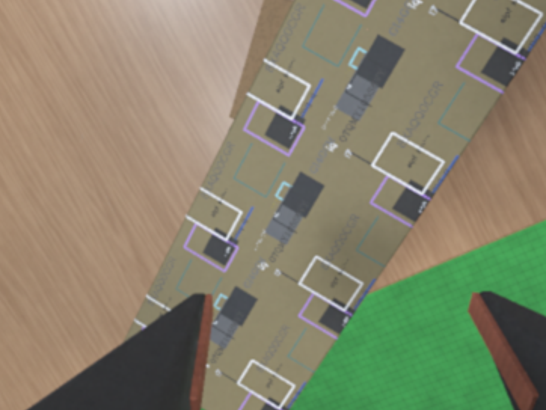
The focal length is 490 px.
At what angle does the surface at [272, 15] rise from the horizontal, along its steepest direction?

0°

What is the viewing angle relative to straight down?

17°

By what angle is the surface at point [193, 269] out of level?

0°

